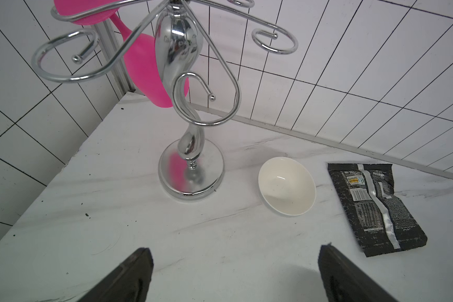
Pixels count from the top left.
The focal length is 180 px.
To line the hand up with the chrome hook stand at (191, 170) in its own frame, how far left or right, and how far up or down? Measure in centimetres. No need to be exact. The in-plane displacement from the gripper axis to the chrome hook stand at (191, 170) amounts to 9 cm to the left and 12 cm down.
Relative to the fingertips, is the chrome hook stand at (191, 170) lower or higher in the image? In the image, the chrome hook stand at (191, 170) appears higher than the fingertips.
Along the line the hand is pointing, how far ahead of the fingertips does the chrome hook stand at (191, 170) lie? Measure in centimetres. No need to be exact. The fingertips would come level with the chrome hook stand after a forward move of 27 cm.
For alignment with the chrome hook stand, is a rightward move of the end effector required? Nope
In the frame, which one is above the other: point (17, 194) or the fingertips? Point (17, 194) appears above the fingertips in the frame.
